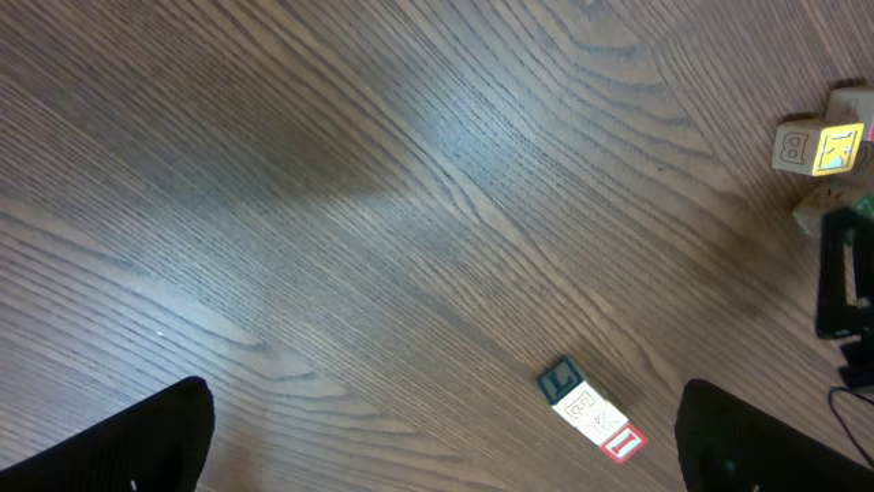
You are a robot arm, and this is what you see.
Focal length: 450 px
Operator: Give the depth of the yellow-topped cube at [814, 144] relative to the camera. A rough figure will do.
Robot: about 27 cm
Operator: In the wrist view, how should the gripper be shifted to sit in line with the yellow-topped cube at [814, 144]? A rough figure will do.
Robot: 23 cm right, 1 cm up
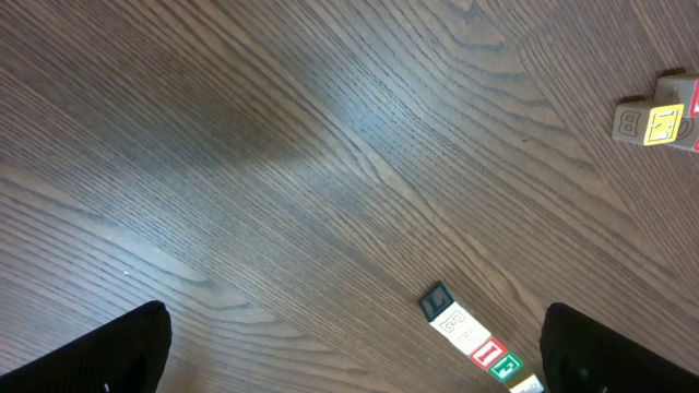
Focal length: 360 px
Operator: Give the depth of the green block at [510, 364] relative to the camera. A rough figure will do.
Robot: about 34 cm
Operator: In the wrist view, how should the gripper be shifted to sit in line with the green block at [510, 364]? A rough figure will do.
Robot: 15 cm right, 22 cm down
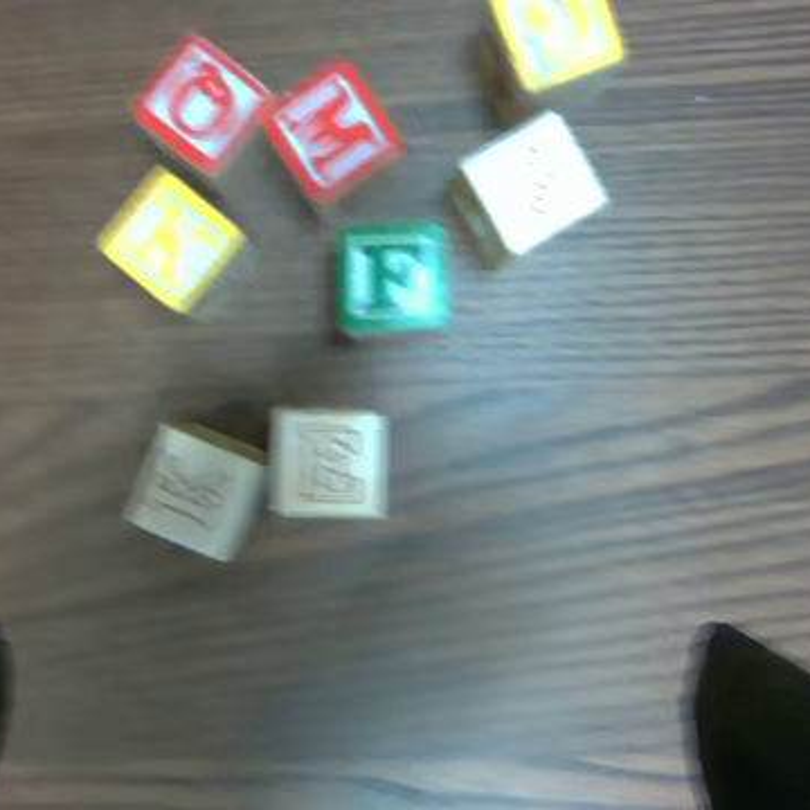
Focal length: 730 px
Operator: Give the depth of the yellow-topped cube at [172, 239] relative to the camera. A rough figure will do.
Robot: about 21 cm
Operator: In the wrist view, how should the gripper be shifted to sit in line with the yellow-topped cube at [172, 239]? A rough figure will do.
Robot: 5 cm left, 2 cm up
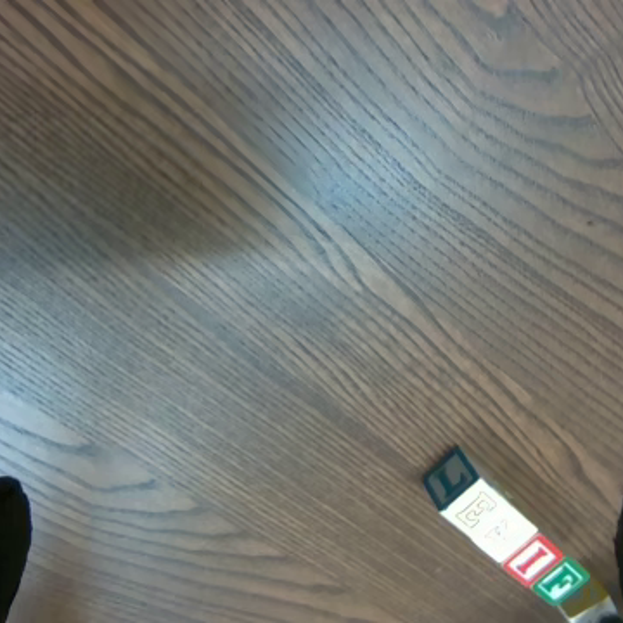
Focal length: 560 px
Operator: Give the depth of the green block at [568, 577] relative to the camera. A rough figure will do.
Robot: about 34 cm
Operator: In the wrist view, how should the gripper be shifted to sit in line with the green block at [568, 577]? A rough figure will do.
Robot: 15 cm right, 22 cm down
